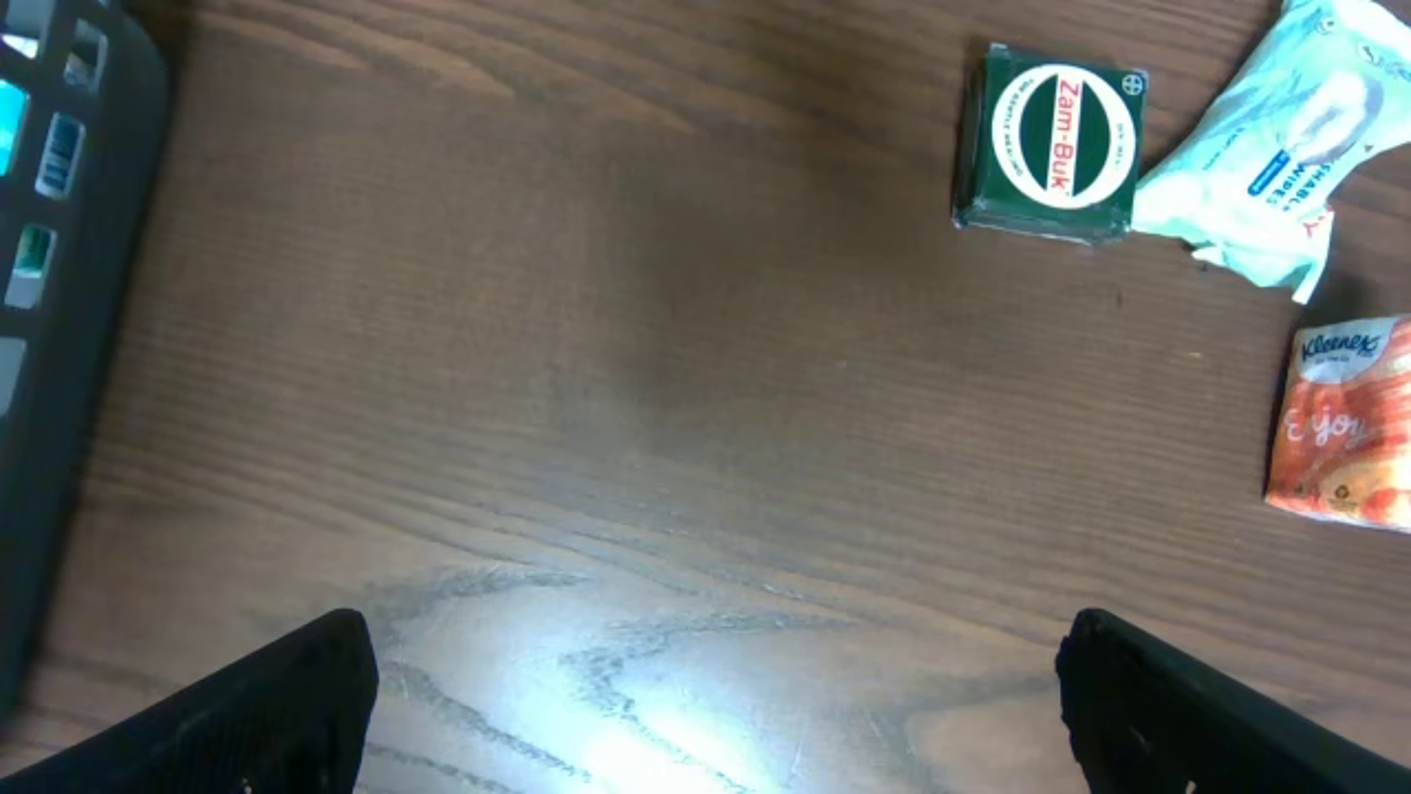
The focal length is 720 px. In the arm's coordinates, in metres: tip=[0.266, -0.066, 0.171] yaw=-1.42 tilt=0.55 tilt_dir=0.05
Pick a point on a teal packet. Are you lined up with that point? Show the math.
Teal packet: pixel (1310, 111)
Where the gripper would land: (681, 528)
Offset right in the picture ≈ 0.231 m
Offset up in the picture ≈ 0.157 m
Picture right, in the arm's axes = (cos(yaw), sin(yaw)) = (cos(-1.42), sin(-1.42)) = (0.150, -0.989)
Picture up, in the arm's axes = (-sin(yaw), cos(yaw)) = (0.989, 0.150)
Move = offset right * picture right + offset up * picture up = 0.231 * (0.150, -0.989) + 0.157 * (0.989, 0.150) = (0.190, -0.205) m
New position = tip + move = (0.266, -0.066) + (0.190, -0.205) = (0.456, -0.271) m
Length of the move = sqrt(0.190^2 + (-0.205)^2) = 0.280 m
Lined up (within 0.02 m)? 0.280 >= 0.02, so no
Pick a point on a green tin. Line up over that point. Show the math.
Green tin: pixel (1050, 140)
Where the gripper would land: (681, 528)
Offset right in the picture ≈ 0.135 m
Offset up in the picture ≈ 0.145 m
Picture right, in the arm's axes = (cos(yaw), sin(yaw)) = (cos(-1.42), sin(-1.42)) = (0.150, -0.989)
Picture up, in the arm's axes = (-sin(yaw), cos(yaw)) = (0.989, 0.150)
Move = offset right * picture right + offset up * picture up = 0.135 * (0.150, -0.989) + 0.145 * (0.989, 0.150) = (0.164, -0.112) m
New position = tip + move = (0.266, -0.066) + (0.164, -0.112) = (0.430, -0.178) m
Length of the move = sqrt(0.164^2 + (-0.112)^2) = 0.199 m
Lined up already (within 0.02 m)? 0.199 >= 0.02, so no
